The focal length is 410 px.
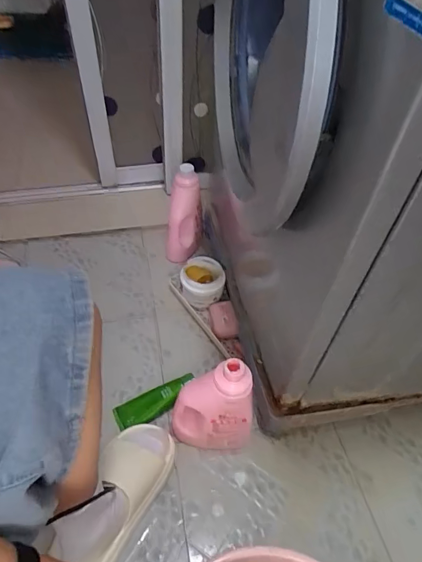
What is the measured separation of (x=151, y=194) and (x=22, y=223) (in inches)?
15.76

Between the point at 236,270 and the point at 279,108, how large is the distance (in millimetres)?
318

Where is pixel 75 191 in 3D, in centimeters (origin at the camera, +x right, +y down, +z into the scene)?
(-40.4, -26.6, 120.4)

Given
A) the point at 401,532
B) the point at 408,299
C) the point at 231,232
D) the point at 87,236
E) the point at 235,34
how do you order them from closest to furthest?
the point at 408,299 → the point at 235,34 → the point at 401,532 → the point at 231,232 → the point at 87,236

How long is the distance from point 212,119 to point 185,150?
176mm

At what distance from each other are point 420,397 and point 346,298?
14.94 inches

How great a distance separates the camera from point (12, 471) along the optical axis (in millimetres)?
311

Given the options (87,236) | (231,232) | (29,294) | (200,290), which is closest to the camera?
(29,294)

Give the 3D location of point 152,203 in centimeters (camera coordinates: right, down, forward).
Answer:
(-17.9, -23.5, 123.4)

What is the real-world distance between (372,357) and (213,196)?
78.9 cm

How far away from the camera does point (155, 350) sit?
856mm

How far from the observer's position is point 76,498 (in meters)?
0.43

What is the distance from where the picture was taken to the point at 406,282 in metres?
0.45

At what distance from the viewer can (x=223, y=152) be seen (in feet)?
3.59

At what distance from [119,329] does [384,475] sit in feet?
1.93

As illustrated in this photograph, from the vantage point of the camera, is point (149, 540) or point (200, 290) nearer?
point (149, 540)

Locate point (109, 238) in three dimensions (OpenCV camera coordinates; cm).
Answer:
(-26.7, -11.1, 105.6)

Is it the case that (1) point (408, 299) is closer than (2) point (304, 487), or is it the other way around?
(1) point (408, 299)

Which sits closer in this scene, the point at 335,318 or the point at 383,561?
the point at 335,318

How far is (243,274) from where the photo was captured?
0.82 meters

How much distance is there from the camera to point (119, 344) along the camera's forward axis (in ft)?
2.87

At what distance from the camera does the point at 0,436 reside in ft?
1.03

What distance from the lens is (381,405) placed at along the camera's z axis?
2.330ft
